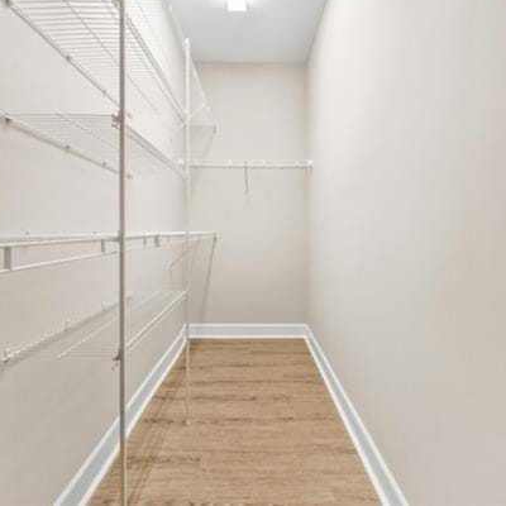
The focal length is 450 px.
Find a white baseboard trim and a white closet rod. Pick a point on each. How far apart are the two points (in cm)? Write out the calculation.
White baseboard trim: pixel (248, 330), depth ≈ 404.0 cm
White closet rod: pixel (252, 163), depth ≈ 401.8 cm
Offset across the image ≈ 148.7 cm
Depth offset = 404.0 - 401.8 = 2.2 cm
Total distance = √(offset across the image² + depth offset²) = √(148.7² + 2.2²) = 148.7 cm
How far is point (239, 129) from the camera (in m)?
4.04
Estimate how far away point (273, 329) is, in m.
4.05
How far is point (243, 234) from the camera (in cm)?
405.6
